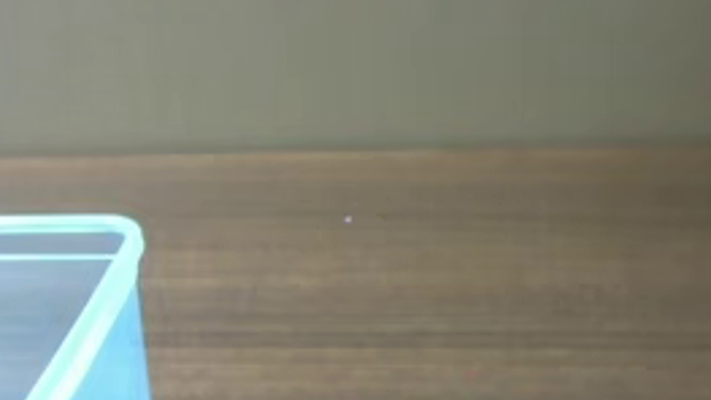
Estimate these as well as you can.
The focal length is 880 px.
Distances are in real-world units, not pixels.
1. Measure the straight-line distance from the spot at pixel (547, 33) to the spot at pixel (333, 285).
The distance is about 0.232 m.
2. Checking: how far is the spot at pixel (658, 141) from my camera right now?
About 0.605 m from the camera.
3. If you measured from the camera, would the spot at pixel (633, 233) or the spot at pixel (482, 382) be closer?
That's the spot at pixel (482, 382).
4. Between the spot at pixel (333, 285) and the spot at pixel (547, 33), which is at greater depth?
I'd go with the spot at pixel (547, 33).
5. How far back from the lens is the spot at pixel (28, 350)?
Estimated at 0.372 m.
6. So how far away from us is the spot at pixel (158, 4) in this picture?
Approximately 0.599 m.
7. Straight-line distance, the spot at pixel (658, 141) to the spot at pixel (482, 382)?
Looks like 0.290 m.
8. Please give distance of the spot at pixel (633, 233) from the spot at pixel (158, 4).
About 0.344 m, straight-line.
